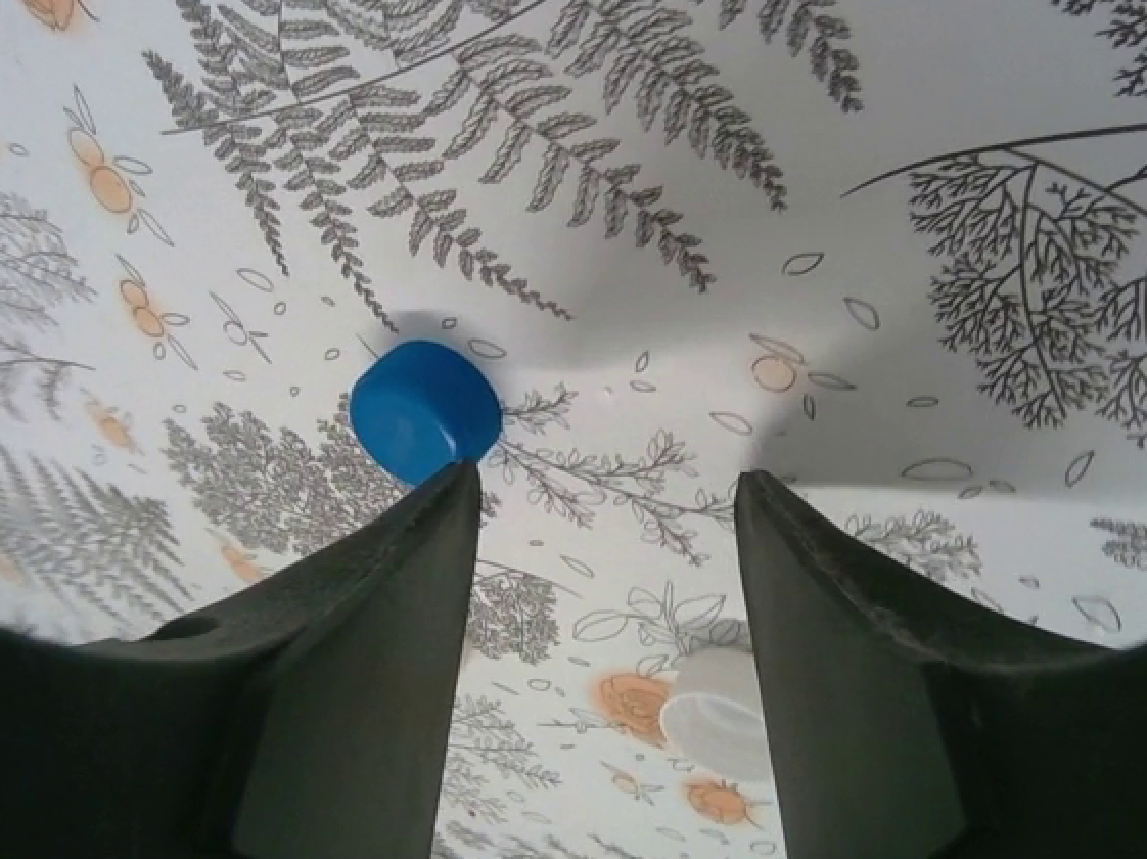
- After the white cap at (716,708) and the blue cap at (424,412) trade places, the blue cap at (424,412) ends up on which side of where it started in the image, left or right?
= right
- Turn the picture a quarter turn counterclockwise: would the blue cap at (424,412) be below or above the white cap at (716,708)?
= below
